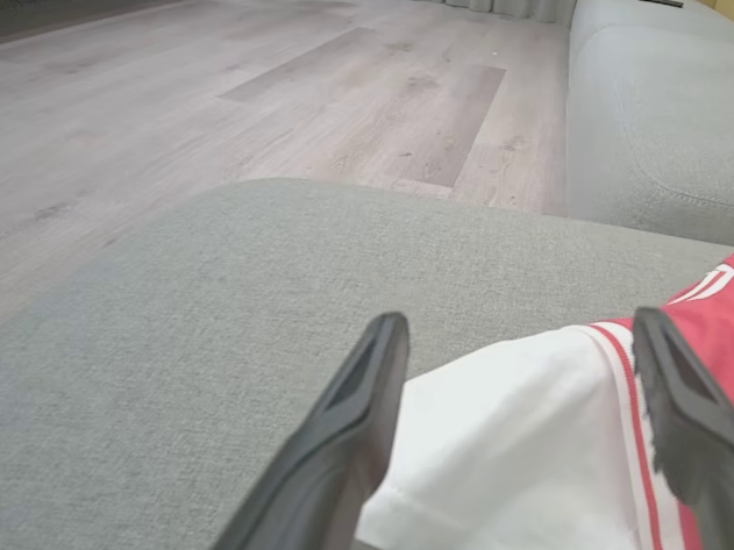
Find the distance between the surface at (93,462) and the surface at (165,441).
=> 2.5 cm
What depth does the camera see the surface at (90,33) at?
=> 220.5 cm
What is the depth value of the surface at (94,106)?
=> 160.6 cm
Estimate depth: the surface at (165,441).
=> 25.0 cm
